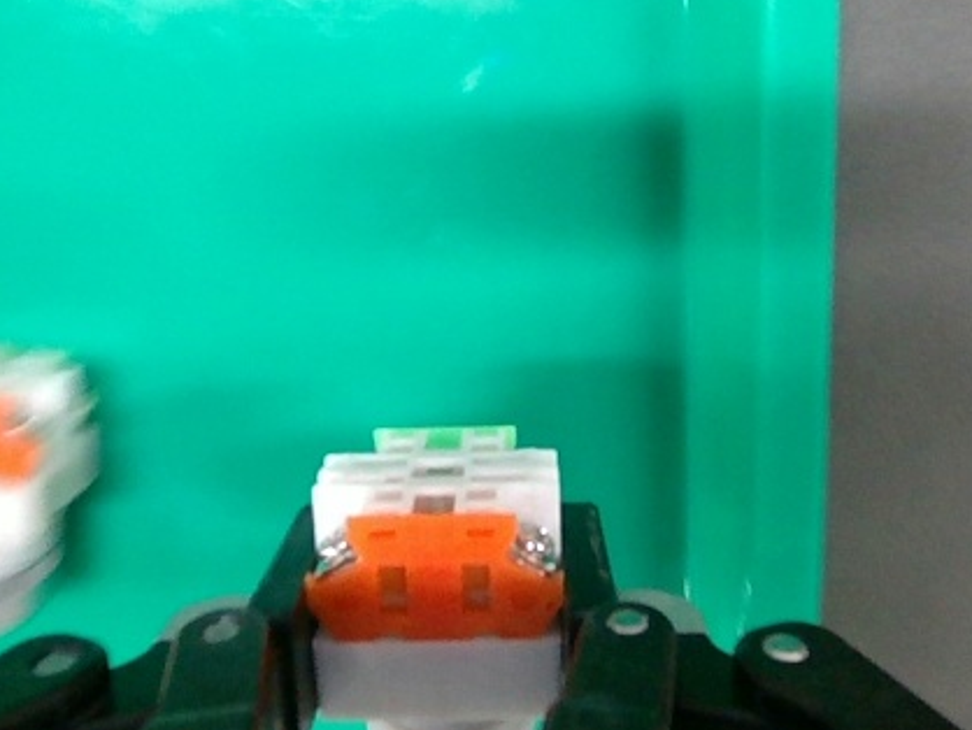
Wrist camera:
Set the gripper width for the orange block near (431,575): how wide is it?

around 18 mm

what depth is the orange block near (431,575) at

around 128 mm

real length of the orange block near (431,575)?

around 37 mm

